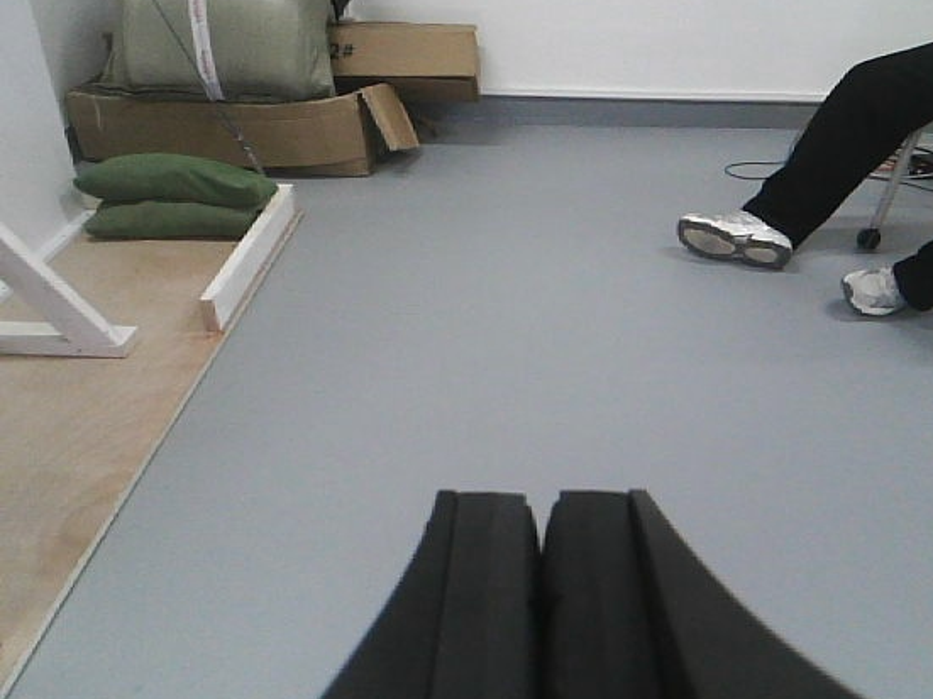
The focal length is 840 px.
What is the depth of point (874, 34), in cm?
294.2
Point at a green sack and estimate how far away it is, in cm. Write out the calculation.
Position in the image: (132, 178)
Opposite edges: (175, 200), (177, 154)
Size in pixels = √((177 - 175)² + (200 - 154)²) = 46 px
Actual size ≈ 11.8 cm
Distance from the camera = focal length × actual size / size in pixels = 840 × 11.8 / 46 = 215.5 cm
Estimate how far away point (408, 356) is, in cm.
179.1
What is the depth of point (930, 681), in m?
1.143
